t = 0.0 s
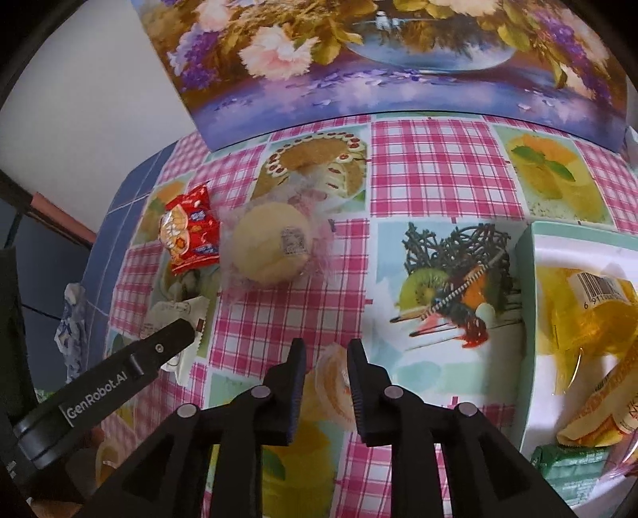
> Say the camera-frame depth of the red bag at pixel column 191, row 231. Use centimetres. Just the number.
20.1
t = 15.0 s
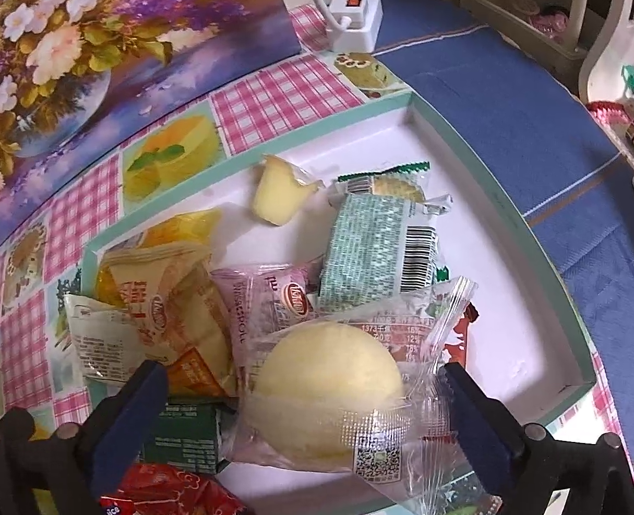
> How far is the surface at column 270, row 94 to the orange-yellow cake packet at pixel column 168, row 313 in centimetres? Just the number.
24.1
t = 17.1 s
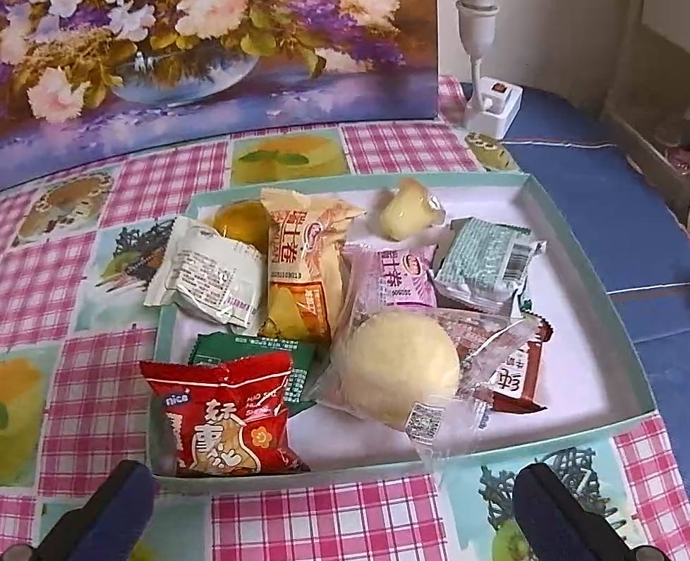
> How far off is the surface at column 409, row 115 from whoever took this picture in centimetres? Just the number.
47.7
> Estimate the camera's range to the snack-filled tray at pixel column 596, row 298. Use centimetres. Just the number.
27.4
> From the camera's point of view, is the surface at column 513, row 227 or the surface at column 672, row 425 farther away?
surface at column 513, row 227
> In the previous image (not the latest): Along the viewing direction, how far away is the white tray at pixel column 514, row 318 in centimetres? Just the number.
16.5
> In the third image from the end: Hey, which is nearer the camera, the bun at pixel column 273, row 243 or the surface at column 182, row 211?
bun at pixel column 273, row 243
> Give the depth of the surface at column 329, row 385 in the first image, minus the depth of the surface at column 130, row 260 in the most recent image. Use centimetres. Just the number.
-18.9
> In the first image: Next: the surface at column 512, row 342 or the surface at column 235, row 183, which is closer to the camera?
surface at column 512, row 342
